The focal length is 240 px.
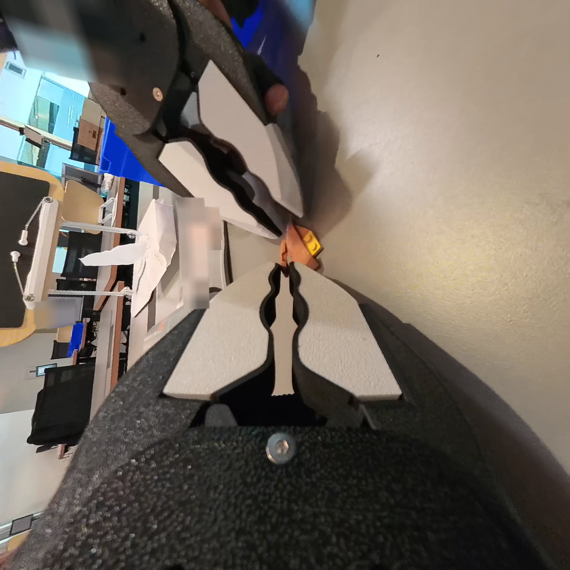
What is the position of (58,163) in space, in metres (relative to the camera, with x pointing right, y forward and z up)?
(-4.642, 4.898, 2.490)

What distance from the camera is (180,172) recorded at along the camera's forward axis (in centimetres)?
15.8

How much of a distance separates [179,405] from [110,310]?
196.5cm

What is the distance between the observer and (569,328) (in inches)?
2.97

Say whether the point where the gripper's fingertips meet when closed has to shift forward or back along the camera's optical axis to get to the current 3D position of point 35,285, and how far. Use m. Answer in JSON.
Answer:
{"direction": "forward", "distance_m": 0.271}

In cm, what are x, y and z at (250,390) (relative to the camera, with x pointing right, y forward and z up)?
(-1.0, 6.9, -3.0)

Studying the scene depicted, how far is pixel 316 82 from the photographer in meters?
0.177

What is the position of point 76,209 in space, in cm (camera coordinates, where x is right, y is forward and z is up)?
(-140.9, 161.3, 50.8)

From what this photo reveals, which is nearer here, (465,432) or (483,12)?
(465,432)

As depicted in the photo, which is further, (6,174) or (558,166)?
(6,174)

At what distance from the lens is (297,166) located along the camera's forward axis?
181mm

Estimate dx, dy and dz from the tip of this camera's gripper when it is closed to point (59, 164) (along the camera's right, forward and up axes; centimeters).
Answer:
(-461.8, 475.5, 245.5)

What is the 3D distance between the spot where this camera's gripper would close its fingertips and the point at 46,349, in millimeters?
7090

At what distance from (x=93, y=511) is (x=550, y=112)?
16.6 centimetres

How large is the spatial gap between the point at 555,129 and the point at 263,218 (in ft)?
0.449

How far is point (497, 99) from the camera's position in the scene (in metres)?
0.096

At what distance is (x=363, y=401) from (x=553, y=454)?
68 millimetres

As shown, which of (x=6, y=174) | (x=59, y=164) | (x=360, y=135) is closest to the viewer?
(x=360, y=135)

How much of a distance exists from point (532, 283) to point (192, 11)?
0.186m

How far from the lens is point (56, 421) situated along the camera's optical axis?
193.5cm

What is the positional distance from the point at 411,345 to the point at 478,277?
3.9 centimetres

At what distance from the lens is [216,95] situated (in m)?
0.130

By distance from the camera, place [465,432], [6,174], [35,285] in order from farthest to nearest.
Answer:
[6,174]
[35,285]
[465,432]

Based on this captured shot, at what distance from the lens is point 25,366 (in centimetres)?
498.5

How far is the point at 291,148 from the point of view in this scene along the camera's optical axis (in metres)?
0.189

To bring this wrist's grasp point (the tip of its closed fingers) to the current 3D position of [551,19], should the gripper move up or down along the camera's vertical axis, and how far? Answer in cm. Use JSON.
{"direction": "up", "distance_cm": 8.6}

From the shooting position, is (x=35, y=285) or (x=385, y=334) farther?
(x=35, y=285)
